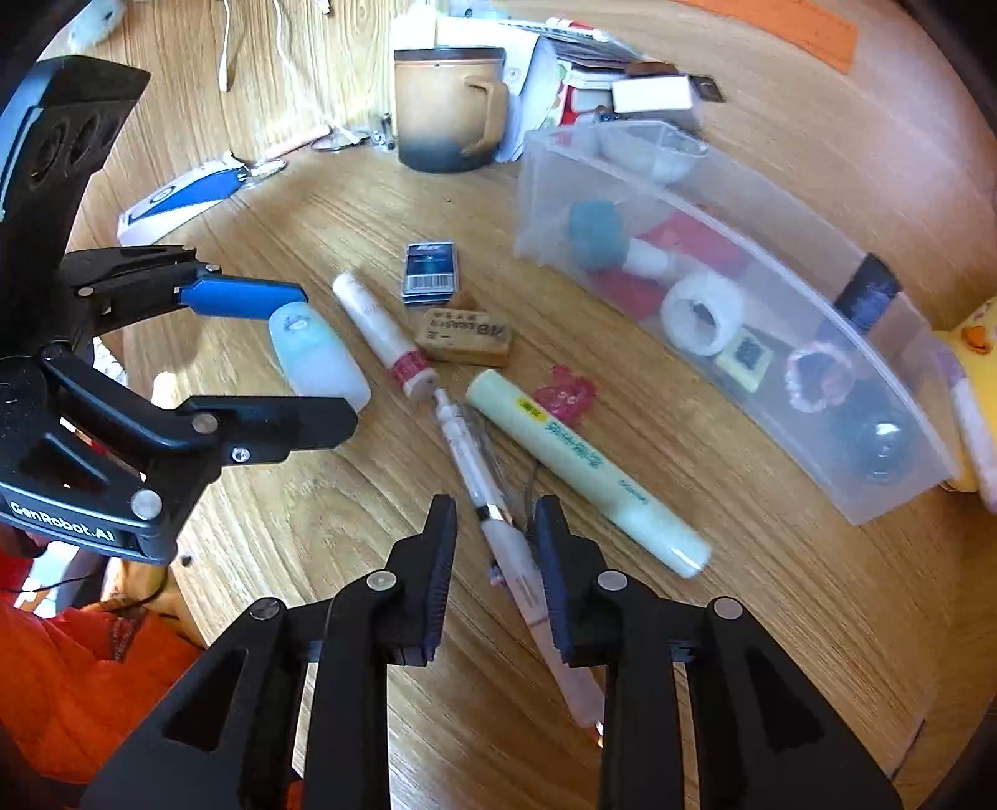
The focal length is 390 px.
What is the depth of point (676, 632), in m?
0.064
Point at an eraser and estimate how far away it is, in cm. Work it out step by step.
Position in the image: (455, 336)
Edges: (418, 330), (511, 342)
Apparent span = √((511 − 418)² + (342 − 330)²) = 94 px
Physical span ≈ 4.1 cm
Depth = focal length × physical span ÷ apparent span = 390 × 4.1 ÷ 94 = 17.0 cm
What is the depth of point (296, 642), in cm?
6.0
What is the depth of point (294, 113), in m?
0.299
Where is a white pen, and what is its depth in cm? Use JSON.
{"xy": [583, 696], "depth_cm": 9.2}
